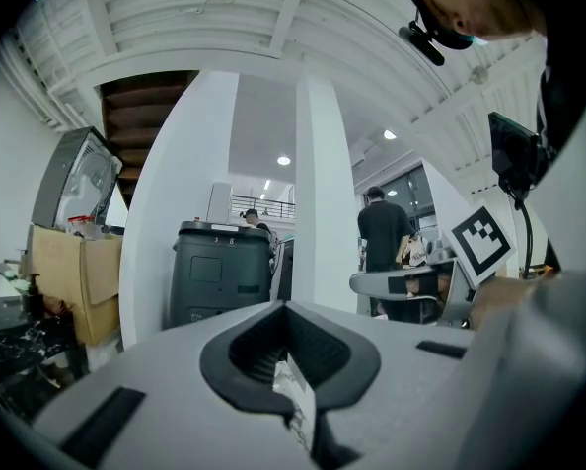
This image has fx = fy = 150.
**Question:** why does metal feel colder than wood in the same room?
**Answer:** metal conducts heat away from your hand faster than wood does.

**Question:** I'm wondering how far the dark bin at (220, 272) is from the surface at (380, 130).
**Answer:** My estimate is 5.81 meters.

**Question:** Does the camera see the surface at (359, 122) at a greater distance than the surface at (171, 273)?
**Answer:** Yes.

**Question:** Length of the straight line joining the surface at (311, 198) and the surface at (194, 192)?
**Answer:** I get 1.19 meters.

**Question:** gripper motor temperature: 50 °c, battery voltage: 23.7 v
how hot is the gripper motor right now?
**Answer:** the gripper motor is at 50 °c.

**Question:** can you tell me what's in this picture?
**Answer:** it's a wide fisheye view of a white indoor space with a gripper up front, a cardboard box on the left, a big dark bin in the middle and a few people around.

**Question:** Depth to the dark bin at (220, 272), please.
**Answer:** 0.68 meters, roughly.

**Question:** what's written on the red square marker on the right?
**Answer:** the marker is actually black and white, with a blocky pattern rather than writing

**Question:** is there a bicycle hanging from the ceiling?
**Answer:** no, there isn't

